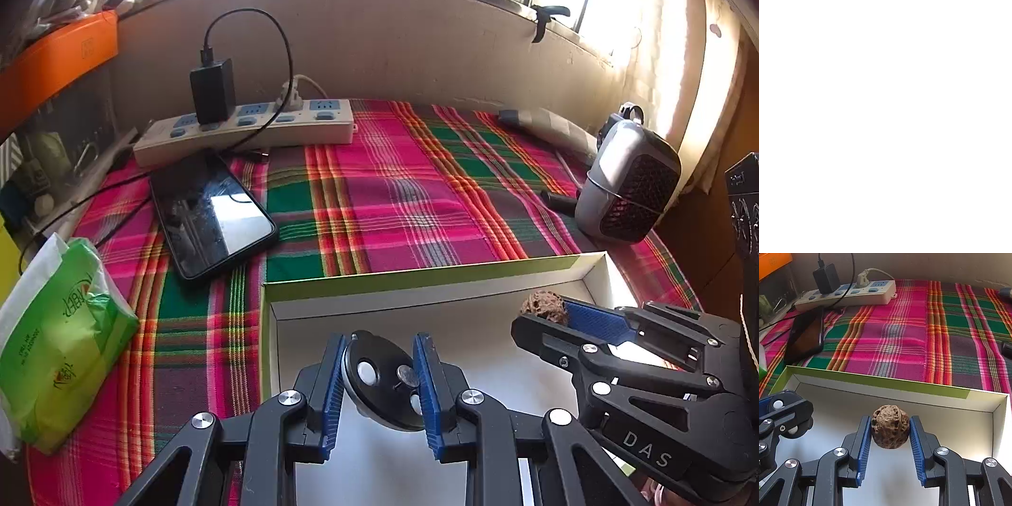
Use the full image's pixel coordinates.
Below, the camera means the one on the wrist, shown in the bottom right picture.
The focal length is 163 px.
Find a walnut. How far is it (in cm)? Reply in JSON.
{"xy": [889, 426], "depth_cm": 10.4}
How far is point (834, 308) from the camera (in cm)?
31.3
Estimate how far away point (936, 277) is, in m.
0.359
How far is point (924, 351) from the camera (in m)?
0.201
